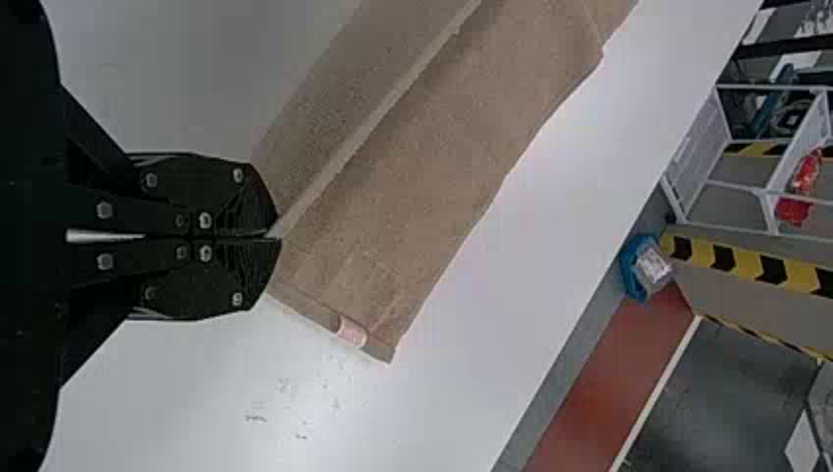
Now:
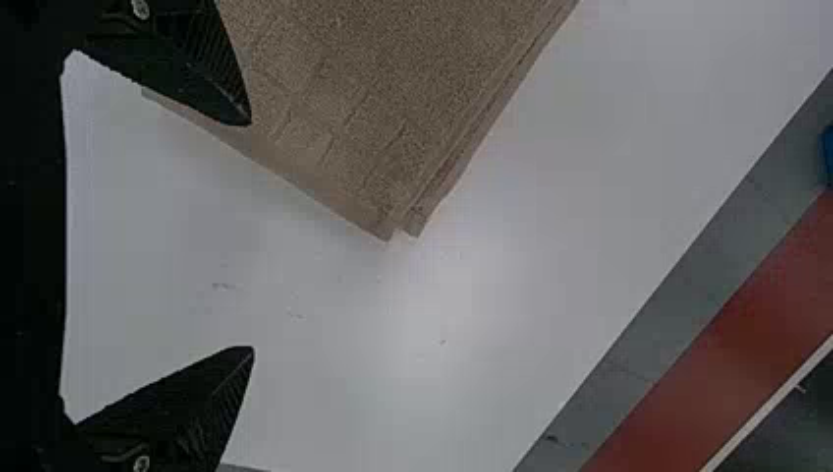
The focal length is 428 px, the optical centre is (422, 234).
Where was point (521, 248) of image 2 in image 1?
[455, 372]
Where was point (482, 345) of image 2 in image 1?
[426, 447]
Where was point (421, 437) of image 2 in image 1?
out of view
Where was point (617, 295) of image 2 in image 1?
[513, 400]
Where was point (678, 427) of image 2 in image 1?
out of view
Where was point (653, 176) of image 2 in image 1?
[532, 318]
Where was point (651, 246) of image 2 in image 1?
[532, 364]
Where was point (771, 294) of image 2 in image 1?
[599, 380]
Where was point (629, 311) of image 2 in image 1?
[520, 411]
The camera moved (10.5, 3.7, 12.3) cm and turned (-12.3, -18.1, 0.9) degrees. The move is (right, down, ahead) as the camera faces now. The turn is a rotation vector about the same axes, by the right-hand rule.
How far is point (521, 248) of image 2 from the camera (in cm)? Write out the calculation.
Same point in image 1: (455, 372)
Lens distortion: small
Without the rotation = (455, 372) rotated by (12.3, 18.1, -0.9) degrees = (596, 280)
Disparity in x = 596 - 521 = 75 px
Pixels from centre = 596 - 422 = 174 px
Depth = (focal length * move right - pixels from centre * move ahead) / disparity = (428 * 10.5 - 174 * 12.3) / 75 = (4494 - 2140.2) / 75 = 2353.8 / 75 = 31.4 cm
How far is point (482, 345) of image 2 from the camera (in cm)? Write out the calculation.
Same point in image 1: (426, 447)
Lens distortion: small
Without the rotation = (426, 447) rotated by (12.3, 18.1, -0.9) degrees = (563, 348)
Disparity in x = 563 - 482 = 81 px
Pixels from centre = 563 - 422 = 141 px
Depth = (focal length * move right - pixels from centre * move ahead) / disparity = (428 * 10.5 - 141 * 12.3) / 81 = (4494 - 1734.3) / 81 = 2759.7 / 81 = 34.1 cm
